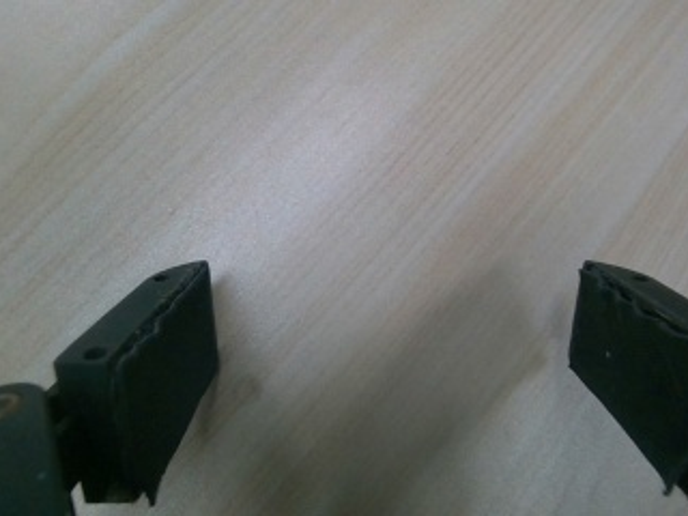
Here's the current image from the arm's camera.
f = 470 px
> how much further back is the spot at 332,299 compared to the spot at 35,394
46mm
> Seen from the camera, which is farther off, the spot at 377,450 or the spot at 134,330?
The spot at 377,450
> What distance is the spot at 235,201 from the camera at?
110mm
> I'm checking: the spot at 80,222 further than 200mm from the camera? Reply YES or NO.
NO
